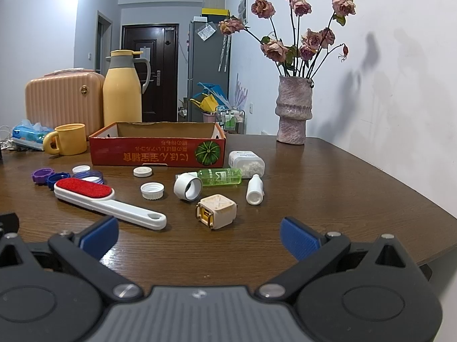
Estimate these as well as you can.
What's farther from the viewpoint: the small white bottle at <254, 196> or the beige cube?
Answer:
the small white bottle
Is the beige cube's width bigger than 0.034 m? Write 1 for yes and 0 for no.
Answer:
1
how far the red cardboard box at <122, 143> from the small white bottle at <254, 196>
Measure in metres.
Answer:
roughly 0.330 m
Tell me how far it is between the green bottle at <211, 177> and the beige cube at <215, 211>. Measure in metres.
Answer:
roughly 0.146 m
